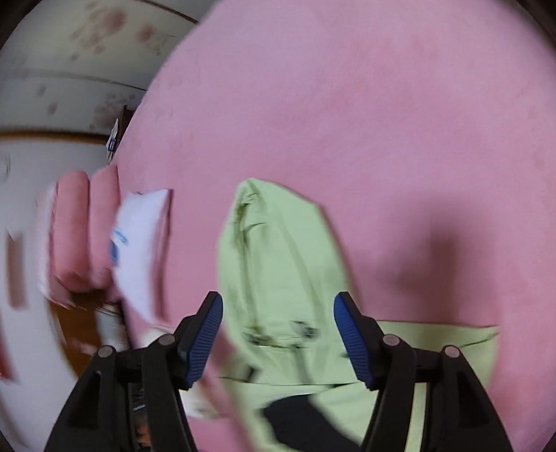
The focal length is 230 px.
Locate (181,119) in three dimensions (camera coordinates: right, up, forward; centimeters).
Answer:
(-28.1, 31.6, 56.5)

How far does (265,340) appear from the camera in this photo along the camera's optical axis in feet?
1.148

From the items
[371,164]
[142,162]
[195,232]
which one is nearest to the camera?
[371,164]

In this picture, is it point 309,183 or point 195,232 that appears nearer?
point 309,183

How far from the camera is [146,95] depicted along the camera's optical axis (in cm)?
82.9

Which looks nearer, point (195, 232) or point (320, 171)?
point (320, 171)

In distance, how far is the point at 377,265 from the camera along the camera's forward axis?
0.826 ft

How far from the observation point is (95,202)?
881mm

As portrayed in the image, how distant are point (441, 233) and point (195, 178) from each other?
0.500 metres

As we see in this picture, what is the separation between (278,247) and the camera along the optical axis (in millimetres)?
322

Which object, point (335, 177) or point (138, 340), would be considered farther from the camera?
point (138, 340)

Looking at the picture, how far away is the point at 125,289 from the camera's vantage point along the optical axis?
23.87 inches

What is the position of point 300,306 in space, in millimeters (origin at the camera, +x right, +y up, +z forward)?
(31, -110, 294)

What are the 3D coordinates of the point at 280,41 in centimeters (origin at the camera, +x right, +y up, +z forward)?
(0.6, 37.7, 34.4)

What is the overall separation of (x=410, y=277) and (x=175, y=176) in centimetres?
59.3

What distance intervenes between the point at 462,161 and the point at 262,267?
32.5cm

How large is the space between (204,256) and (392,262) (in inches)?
15.25

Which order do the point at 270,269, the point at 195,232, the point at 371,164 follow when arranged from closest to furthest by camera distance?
the point at 371,164, the point at 270,269, the point at 195,232

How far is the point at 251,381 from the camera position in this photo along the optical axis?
37.9 cm

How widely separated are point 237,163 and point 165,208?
30.1 centimetres

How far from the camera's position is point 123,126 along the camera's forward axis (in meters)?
1.280

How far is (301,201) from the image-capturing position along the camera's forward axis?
11.68 inches

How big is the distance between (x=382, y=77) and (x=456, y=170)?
16.1cm
